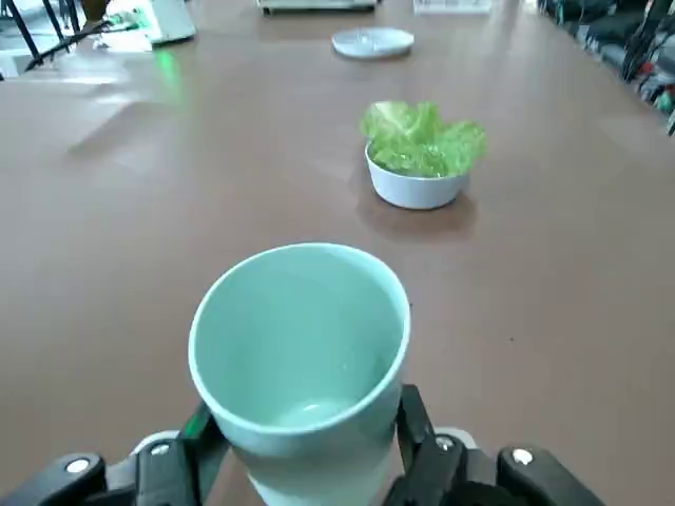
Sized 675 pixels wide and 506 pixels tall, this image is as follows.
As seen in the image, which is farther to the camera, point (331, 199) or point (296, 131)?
point (296, 131)

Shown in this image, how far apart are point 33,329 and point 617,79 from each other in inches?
37.30

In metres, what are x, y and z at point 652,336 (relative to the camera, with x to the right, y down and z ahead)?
(0.241, 0.063, 0.311)

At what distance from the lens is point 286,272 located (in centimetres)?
14.8

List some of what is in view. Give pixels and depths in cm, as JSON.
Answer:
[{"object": "smaller grey dish", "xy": [413, 189], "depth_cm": 41.6}, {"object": "green cup", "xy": [301, 359], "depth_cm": 17.1}]

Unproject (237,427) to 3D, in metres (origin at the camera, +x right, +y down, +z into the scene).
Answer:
(-0.026, 0.044, 0.104)

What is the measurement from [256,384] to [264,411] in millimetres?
15

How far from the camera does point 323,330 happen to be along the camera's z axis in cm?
16.5

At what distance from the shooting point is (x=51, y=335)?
322 mm

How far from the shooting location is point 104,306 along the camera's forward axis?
0.345 metres

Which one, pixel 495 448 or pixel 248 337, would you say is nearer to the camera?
pixel 248 337

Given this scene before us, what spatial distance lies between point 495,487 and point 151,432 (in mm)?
238

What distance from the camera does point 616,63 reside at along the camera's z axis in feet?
2.632

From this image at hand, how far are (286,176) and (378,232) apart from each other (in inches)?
6.08

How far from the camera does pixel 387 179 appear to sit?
0.421 metres

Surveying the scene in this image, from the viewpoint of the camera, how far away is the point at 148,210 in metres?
0.452

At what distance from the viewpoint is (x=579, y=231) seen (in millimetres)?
411

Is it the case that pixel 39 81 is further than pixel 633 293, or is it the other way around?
pixel 39 81
